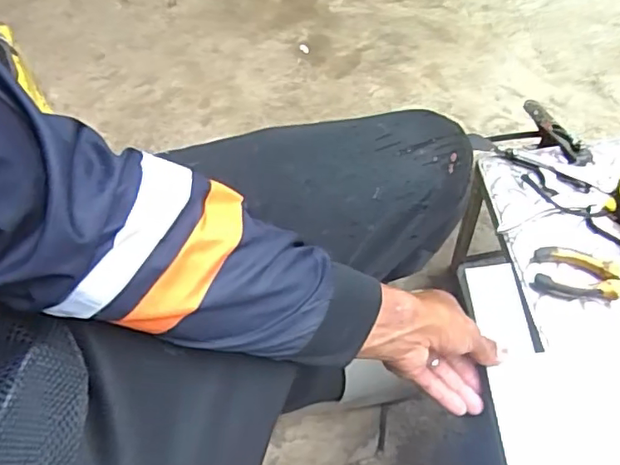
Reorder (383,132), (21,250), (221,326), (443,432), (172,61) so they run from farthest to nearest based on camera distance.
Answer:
(172,61) > (443,432) > (383,132) > (221,326) > (21,250)

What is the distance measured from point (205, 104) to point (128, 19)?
0.292 metres

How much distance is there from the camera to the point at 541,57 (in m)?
1.164

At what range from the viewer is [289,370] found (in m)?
0.433

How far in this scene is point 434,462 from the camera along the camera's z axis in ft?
2.613

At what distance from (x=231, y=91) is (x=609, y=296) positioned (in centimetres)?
83.0

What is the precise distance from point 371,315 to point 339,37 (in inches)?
35.70

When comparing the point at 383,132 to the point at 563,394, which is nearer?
the point at 383,132

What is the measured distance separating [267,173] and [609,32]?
110.3 centimetres

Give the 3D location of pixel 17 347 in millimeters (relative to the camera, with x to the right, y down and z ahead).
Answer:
(-152, 59, 325)

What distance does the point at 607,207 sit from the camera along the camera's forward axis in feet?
1.991

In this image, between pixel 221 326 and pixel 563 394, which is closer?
pixel 221 326

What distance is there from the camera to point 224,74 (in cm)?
115.7

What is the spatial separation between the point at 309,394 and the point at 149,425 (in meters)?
0.431

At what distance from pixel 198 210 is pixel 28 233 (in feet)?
0.293

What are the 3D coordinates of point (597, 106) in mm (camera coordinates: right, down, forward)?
(587, -256, 1081)

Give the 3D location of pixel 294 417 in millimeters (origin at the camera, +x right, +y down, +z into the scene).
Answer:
(-18, 264, 848)

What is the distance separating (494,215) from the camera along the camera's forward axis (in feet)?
2.106

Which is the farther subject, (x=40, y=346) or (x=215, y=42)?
(x=215, y=42)

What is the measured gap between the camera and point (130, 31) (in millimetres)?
1251

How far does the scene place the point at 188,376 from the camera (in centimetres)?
39.9

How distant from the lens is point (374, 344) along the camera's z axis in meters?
0.443

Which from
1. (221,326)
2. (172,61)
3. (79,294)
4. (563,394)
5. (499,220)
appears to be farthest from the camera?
(172,61)
